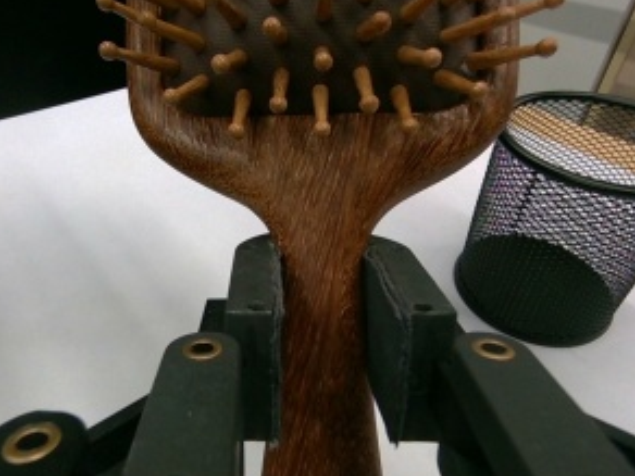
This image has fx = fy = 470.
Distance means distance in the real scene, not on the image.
From the spot at pixel (18, 294) to the spot at pixel (142, 342) it is 8 centimeters.
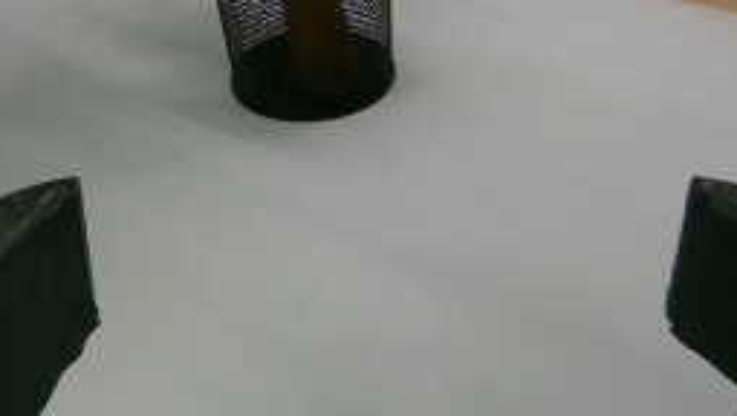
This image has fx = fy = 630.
From the spot at pixel (406, 379) to the spot at pixel (515, 50) it is 21 centimeters.
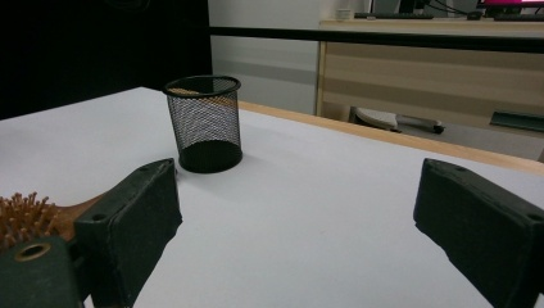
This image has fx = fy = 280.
From the brown wooden paddle hairbrush seen at (26, 213) to the spot at pixel (313, 69) it is 145 centimeters.
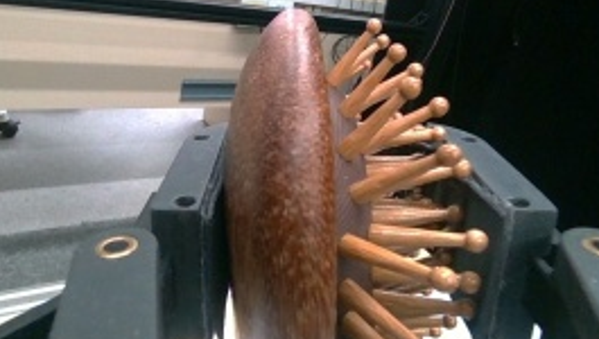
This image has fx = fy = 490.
From the spot at pixel (159, 175) to the spot at pixel (213, 44) it is 55 centimeters.
